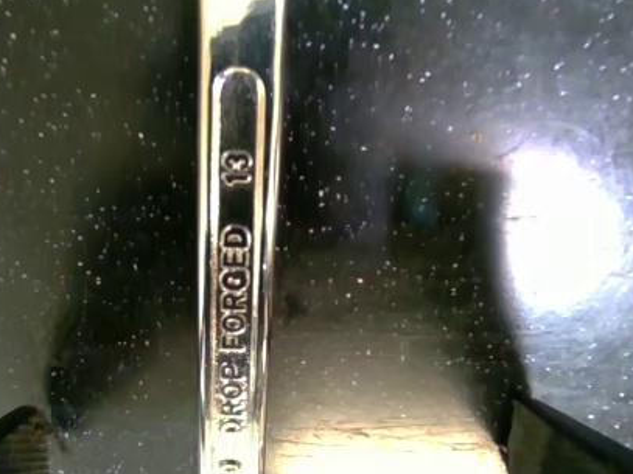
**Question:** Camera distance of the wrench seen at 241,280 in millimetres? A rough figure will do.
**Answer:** 86 mm.

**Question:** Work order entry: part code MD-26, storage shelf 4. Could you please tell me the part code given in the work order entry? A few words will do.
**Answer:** Part code MD-26

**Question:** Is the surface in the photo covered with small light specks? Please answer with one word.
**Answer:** Yes

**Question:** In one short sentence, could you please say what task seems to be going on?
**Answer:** The gripper seems to be positioned over a metal tool, perhaps to pick it up.

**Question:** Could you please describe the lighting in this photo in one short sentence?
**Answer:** A bright light reflects off the glossy dark surface on the right, leaving a strong glare.

